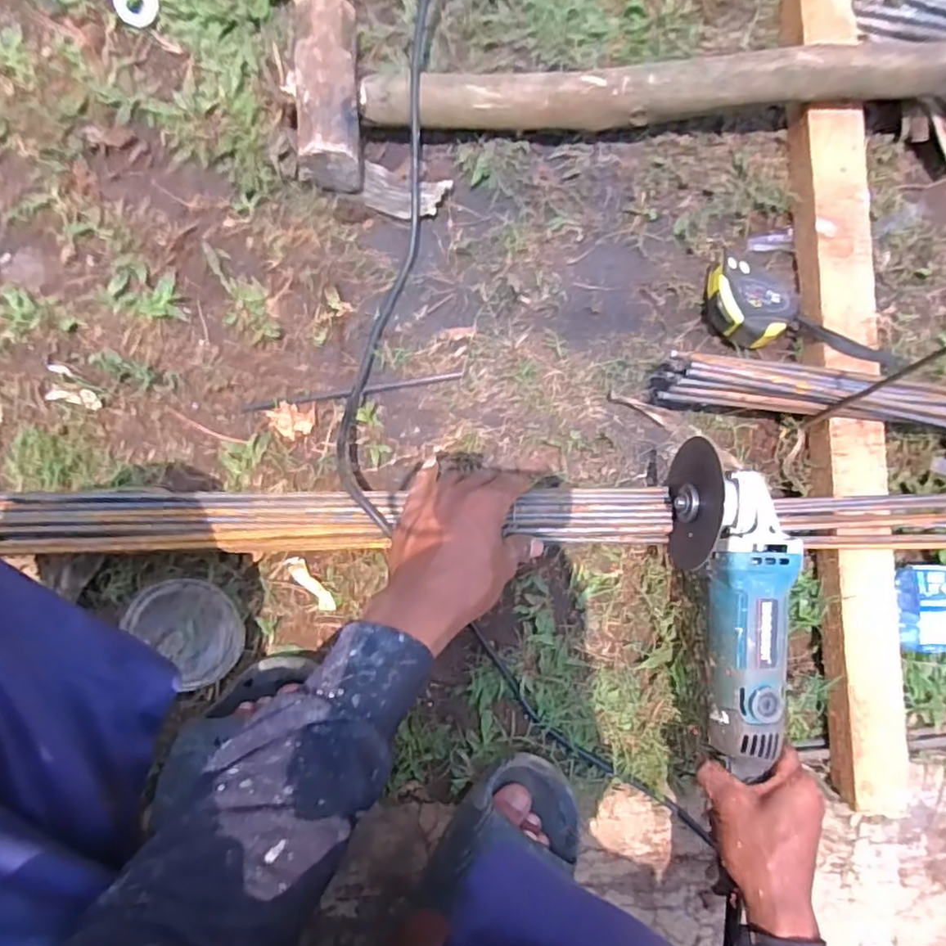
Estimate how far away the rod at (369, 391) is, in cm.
52.5
